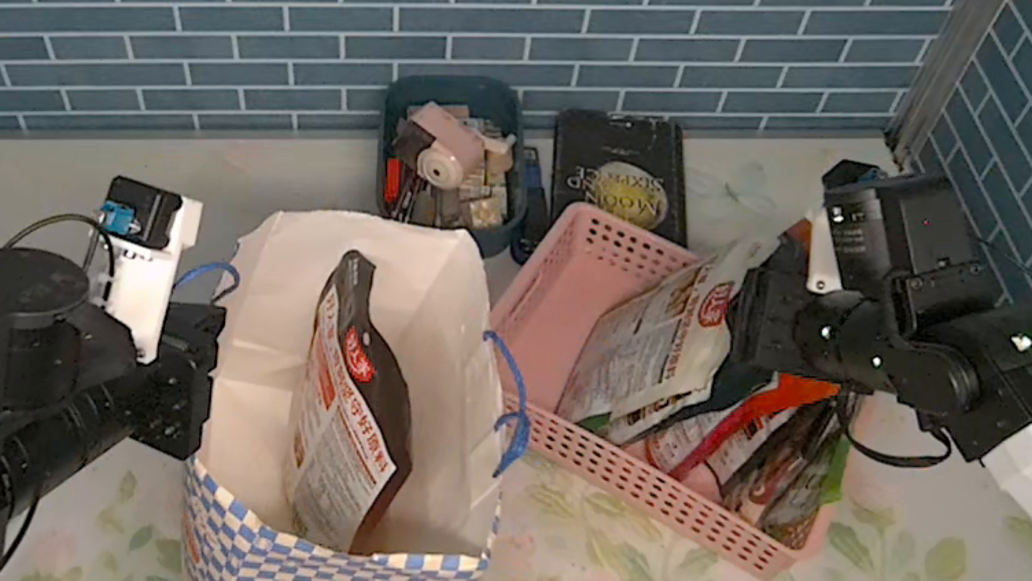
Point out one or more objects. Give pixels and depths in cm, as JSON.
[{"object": "black moon book", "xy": [581, 143], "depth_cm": 122.2}, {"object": "pink tape roll", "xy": [454, 155], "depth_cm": 111.7}]
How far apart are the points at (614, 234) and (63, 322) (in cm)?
72.9
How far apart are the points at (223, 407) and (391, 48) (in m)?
0.469
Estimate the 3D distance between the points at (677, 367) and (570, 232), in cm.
26.1
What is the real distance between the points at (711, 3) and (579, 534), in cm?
59.7
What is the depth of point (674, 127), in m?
1.237
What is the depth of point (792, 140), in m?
1.264
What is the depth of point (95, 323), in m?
0.442
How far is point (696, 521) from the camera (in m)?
0.887
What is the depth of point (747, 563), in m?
0.880
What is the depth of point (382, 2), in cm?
112.6
